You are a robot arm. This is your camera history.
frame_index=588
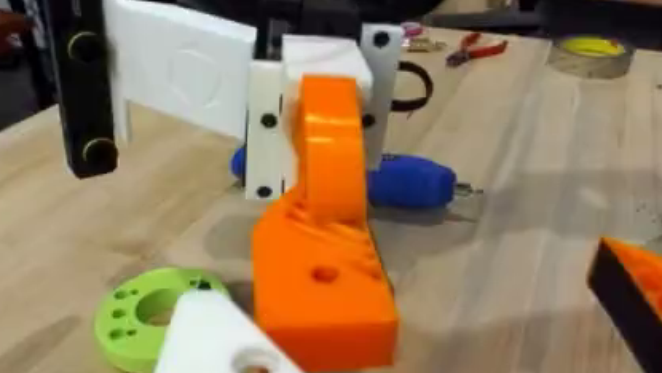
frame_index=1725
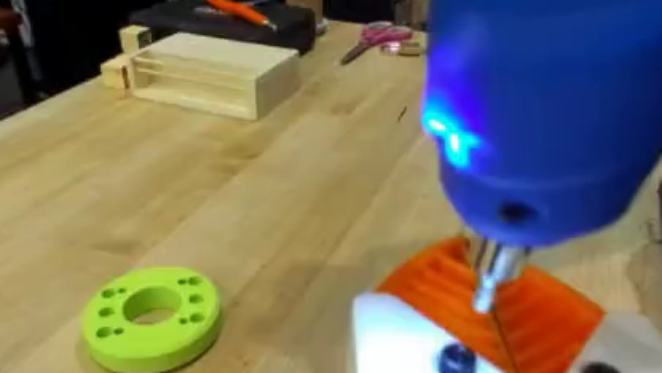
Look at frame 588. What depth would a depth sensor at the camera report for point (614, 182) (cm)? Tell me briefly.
About 55.1 centimetres from the camera.

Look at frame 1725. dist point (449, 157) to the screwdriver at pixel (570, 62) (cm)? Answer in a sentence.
That's roughly 2.6 centimetres.

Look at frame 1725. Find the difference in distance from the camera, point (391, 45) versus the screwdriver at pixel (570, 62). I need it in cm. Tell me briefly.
83.1 centimetres.

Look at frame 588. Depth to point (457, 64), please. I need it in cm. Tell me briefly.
83.2 centimetres or so.

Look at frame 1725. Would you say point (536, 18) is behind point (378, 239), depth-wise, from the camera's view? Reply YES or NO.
NO

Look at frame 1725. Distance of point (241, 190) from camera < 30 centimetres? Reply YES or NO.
NO

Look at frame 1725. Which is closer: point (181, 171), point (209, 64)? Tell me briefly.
Going with point (181, 171).

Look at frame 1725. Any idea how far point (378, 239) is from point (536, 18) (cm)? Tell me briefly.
Approximately 40.9 centimetres.

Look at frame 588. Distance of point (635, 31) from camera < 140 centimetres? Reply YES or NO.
NO

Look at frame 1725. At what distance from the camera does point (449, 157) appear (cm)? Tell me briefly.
9.9 centimetres, roughly.

